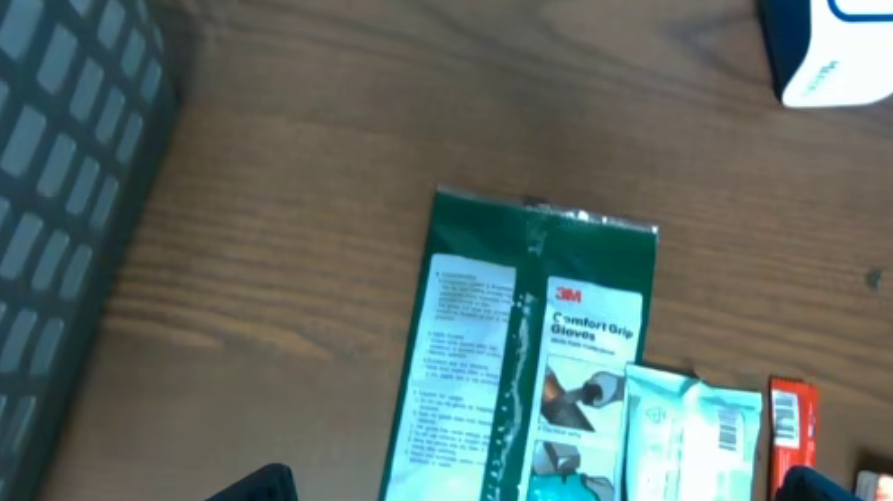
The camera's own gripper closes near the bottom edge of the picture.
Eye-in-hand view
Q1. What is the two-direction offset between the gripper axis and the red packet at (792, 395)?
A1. right by 0.159m, down by 0.141m

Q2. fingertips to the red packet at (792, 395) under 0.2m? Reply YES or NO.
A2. NO

